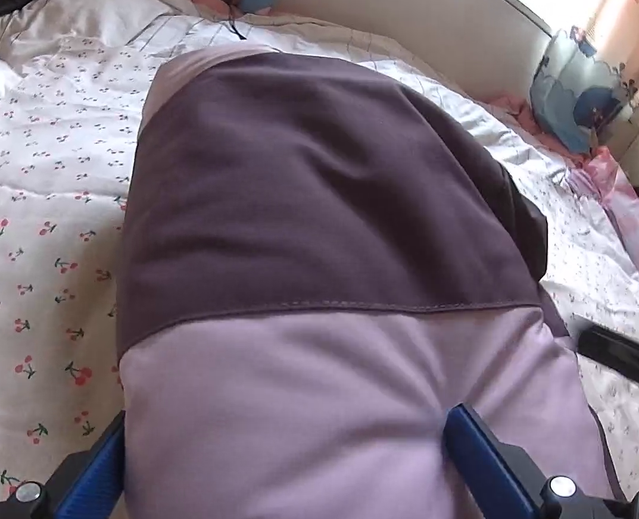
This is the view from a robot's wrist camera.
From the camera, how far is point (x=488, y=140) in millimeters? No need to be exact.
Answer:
797 millimetres
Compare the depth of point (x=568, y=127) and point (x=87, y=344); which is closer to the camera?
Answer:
point (x=87, y=344)
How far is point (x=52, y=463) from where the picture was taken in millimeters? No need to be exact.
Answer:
117 millimetres
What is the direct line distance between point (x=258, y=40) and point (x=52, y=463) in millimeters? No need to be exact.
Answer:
751 millimetres
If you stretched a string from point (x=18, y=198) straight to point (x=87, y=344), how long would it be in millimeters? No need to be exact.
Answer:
152 millimetres
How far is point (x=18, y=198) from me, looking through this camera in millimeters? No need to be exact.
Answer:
213 millimetres
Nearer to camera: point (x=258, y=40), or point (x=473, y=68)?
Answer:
point (x=258, y=40)
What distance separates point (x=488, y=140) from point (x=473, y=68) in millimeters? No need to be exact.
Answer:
436 millimetres
